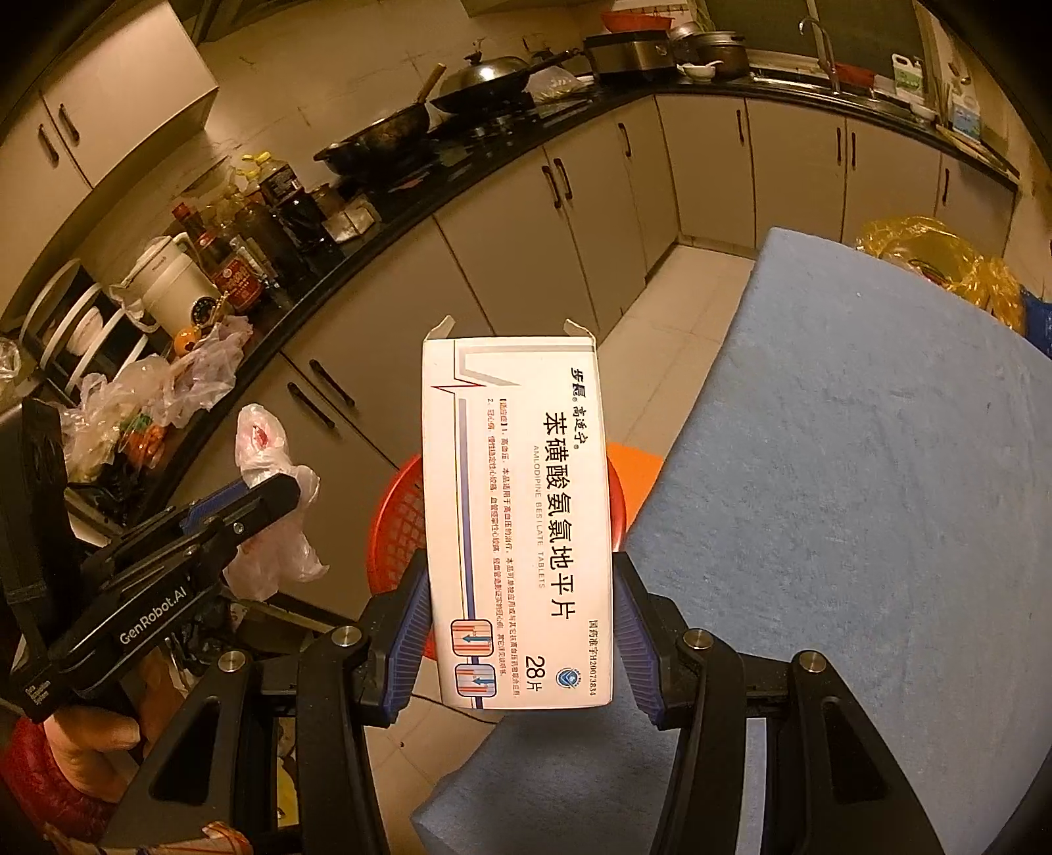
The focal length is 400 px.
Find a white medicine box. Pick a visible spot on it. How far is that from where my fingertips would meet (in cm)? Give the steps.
Where the fingertips would meet: pixel (521, 564), depth ≈ 12.9 cm
White medicine box: pixel (520, 520), depth ≈ 10.3 cm
Forward = object depth - fingertip depth = 10.3 - 12.9 = -2.6 cm
Right of the fingertips ≈ 0.0 cm
Down from the fingertips ≈ -1.9 cm
Total distance = √(forward² + right² + down²) = √((-2.6)² + 0.0² + (-1.9)²) = 3.2 cm
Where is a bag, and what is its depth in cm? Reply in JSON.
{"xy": [270, 454], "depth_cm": 17.2}
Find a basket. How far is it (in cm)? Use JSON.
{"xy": [395, 527], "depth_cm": 33.7}
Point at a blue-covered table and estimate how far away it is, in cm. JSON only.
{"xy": [855, 461], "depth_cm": 21.9}
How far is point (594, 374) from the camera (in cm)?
11.1
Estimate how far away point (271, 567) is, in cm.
16.4
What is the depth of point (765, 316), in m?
0.31
